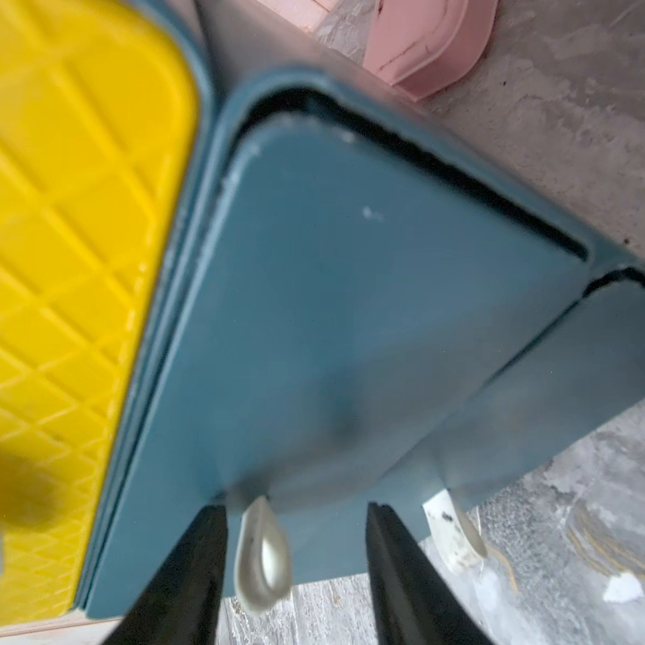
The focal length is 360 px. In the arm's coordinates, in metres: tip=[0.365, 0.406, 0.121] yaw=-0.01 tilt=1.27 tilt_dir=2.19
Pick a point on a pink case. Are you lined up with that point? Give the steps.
Pink case: pixel (428, 36)
Going straight down, the gripper lands at: (301, 523)
Offset right in the picture ≈ 0.020 m
Offset up in the picture ≈ 0.222 m
Picture right, in the arm's axes = (cos(yaw), sin(yaw)) = (cos(-0.01), sin(-0.01)) = (1.000, -0.010)
Picture up, in the arm's axes = (-sin(yaw), cos(yaw)) = (0.010, 1.000)
Move = offset right × picture right + offset up × picture up = 0.020 × (1.000, -0.010) + 0.222 × (0.010, 1.000) = (0.022, 0.222) m
Goal = tip + move = (0.365, 0.406) + (0.022, 0.222) = (0.387, 0.628) m
Length of the move = √(0.022² + 0.222²) = 0.223 m
Lined up (within 0.02 m)? 0.223 ≥ 0.02, so no
